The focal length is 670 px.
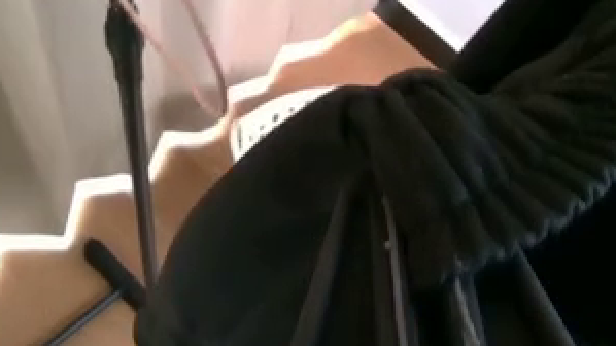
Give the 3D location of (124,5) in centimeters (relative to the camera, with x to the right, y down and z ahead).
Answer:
(-14.8, -13.6, 57.2)

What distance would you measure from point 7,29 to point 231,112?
683 mm

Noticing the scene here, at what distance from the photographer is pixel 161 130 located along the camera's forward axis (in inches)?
57.99

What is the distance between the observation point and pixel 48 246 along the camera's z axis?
4.421ft

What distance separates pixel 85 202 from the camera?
4.614 feet

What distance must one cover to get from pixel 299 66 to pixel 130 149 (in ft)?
3.213

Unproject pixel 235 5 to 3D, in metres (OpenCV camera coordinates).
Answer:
(-0.132, -0.314, 1.305)

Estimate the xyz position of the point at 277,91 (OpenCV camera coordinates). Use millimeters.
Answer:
(-70, -193, 1644)

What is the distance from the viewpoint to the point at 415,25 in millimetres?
1769

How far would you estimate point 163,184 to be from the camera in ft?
4.774

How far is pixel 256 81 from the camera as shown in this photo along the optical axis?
163.2 cm

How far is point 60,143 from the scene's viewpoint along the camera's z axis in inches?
48.17

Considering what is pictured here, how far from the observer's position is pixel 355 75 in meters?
1.720

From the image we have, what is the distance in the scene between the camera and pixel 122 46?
0.611m
